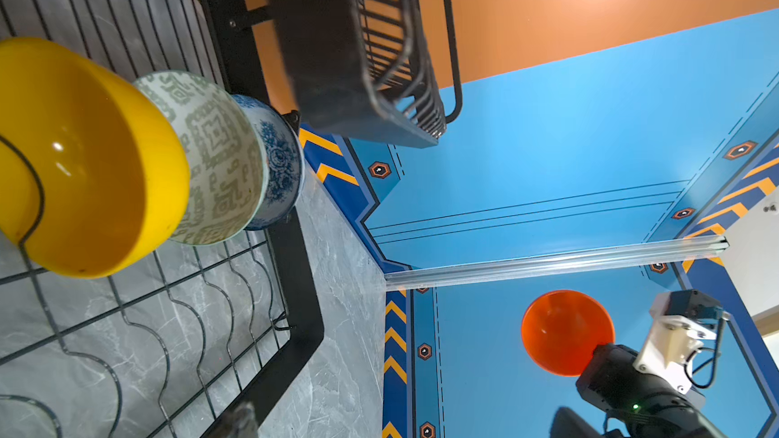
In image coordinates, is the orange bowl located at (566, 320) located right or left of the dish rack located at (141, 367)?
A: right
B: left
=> A
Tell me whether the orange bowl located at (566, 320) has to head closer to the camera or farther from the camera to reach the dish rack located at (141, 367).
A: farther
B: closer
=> B
